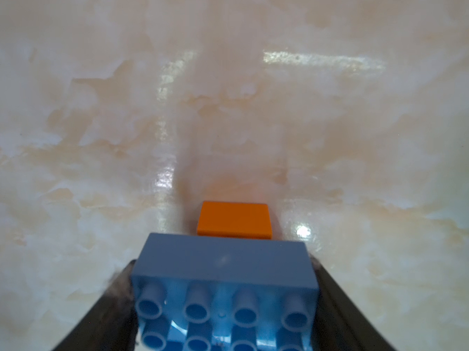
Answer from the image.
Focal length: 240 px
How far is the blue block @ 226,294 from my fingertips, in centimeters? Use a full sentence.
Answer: The distance from the fingertips to the blue block @ 226,294 is 2.2 centimeters.
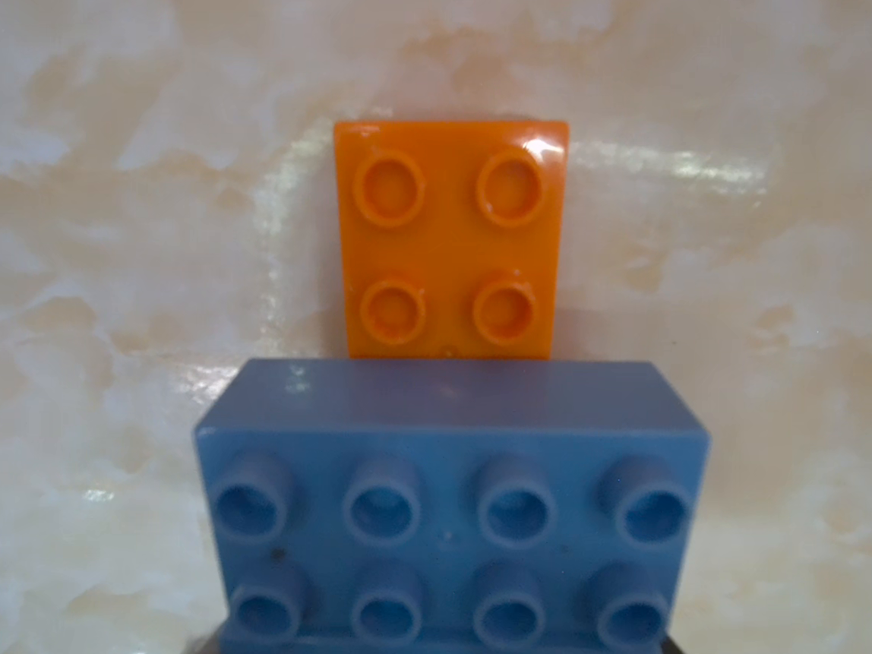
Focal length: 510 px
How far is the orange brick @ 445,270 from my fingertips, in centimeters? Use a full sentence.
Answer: The distance from the fingertips to the orange brick @ 445,270 is 6.5 centimeters.
